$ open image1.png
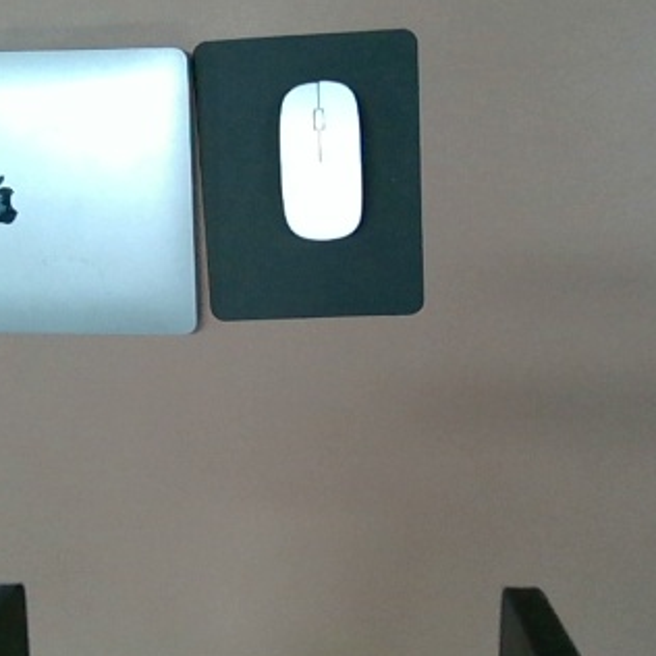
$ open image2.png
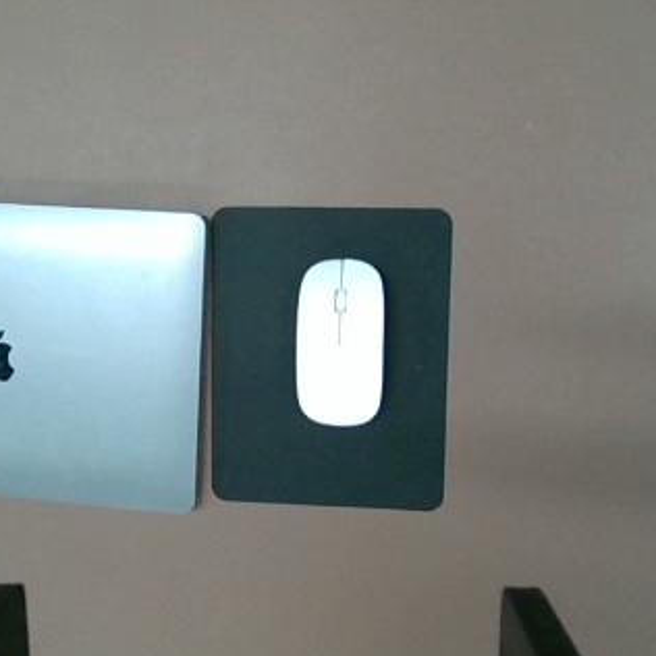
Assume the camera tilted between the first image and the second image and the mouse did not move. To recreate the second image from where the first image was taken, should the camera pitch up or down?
up
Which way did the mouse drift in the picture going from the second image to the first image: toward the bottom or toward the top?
toward the top
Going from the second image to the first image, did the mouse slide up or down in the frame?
up
